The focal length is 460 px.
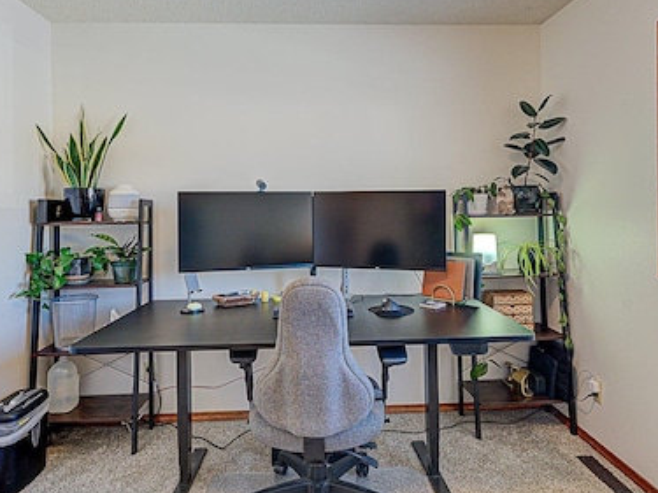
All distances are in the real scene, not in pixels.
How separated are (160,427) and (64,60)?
240 cm

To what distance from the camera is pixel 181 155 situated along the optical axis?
2.99m

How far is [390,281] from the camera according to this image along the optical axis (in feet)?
10.2

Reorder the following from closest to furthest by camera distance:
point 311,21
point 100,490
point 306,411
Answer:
point 306,411
point 100,490
point 311,21

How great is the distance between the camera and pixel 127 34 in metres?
2.90

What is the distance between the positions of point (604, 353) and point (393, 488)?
132cm

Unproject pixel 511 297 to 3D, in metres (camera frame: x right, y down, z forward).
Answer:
(1.13, 0.30, 2.87)

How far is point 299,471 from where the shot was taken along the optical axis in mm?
2179

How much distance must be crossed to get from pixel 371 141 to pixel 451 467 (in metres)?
1.93

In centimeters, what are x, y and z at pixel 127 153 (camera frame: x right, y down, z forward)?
(-130, -61, 297)

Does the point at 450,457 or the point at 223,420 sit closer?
the point at 450,457

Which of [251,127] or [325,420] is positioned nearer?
[325,420]

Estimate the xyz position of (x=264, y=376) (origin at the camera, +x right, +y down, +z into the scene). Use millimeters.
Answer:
(-245, 484, 1835)

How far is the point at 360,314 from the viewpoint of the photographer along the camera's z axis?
2397 millimetres

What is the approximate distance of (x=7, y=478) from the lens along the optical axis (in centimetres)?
234

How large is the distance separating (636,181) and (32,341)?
333 centimetres

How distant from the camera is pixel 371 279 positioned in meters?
3.09

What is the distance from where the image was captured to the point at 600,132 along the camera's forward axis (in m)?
2.43

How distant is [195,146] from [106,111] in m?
0.61

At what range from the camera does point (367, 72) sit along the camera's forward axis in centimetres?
297

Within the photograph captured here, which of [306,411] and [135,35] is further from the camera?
[135,35]

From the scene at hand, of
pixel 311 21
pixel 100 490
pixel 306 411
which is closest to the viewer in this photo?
pixel 306 411

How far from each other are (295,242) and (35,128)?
1.74 metres
